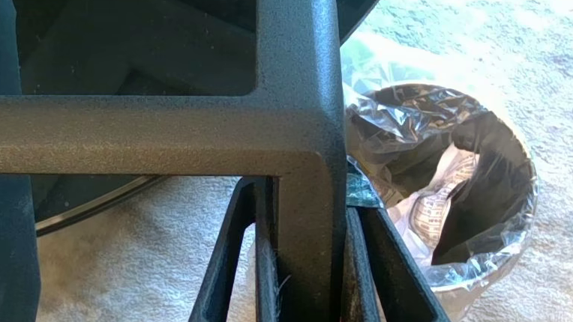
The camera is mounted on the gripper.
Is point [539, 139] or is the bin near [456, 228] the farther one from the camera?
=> Point [539, 139]
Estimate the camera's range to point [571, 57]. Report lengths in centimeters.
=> 79.9 centimeters
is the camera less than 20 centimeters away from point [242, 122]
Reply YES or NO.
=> YES
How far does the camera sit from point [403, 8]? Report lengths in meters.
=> 0.830 meters
